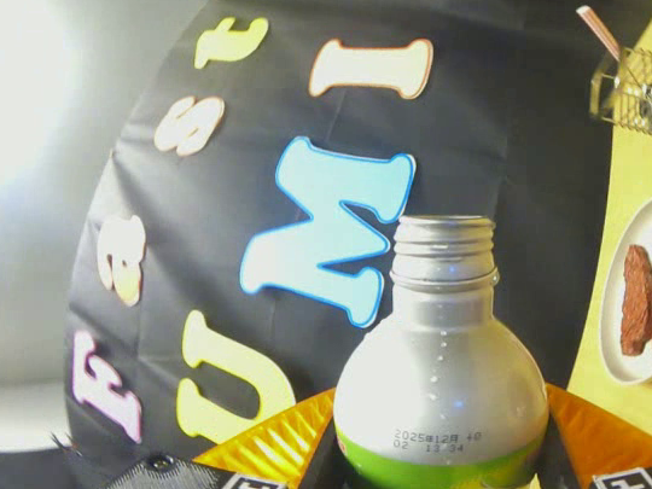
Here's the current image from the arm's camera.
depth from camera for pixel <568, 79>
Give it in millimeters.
562
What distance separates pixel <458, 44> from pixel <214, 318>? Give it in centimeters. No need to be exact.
79
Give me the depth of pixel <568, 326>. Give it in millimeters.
489
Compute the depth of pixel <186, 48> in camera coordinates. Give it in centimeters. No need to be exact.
106
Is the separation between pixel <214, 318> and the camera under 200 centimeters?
Yes.
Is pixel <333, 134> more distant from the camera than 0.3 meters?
Yes.
